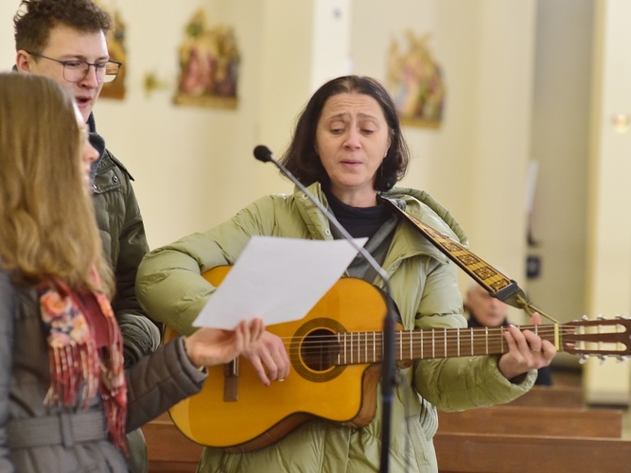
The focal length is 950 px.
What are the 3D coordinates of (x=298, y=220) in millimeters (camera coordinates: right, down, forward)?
(-55, -50, 3074)

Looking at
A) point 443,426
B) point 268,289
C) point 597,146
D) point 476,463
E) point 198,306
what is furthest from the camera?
point 597,146

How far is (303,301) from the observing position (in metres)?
2.46

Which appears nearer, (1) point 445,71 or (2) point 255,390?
(2) point 255,390

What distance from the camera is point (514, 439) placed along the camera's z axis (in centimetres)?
388

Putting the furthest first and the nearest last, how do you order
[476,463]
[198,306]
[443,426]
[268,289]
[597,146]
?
[597,146]
[443,426]
[476,463]
[198,306]
[268,289]

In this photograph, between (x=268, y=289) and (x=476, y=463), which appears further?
(x=476, y=463)

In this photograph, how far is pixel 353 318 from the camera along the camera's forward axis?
2889mm

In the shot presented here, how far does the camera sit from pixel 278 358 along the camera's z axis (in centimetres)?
273

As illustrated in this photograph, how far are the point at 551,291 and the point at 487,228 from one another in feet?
4.35

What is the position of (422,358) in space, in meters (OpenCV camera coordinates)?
(0.31, 0.35, 2.78)

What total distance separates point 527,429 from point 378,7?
734cm

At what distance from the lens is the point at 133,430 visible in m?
2.47

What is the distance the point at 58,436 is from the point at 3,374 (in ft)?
0.67

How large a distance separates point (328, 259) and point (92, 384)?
656 millimetres

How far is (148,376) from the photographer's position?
2.29 meters

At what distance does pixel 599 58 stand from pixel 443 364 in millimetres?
8820

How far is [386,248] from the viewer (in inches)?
118

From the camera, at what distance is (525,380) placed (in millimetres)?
2801

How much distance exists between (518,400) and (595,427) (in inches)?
58.8

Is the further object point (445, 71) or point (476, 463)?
point (445, 71)

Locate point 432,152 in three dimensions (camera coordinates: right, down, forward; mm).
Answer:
(1436, -1025, 11672)

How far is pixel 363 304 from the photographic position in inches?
113
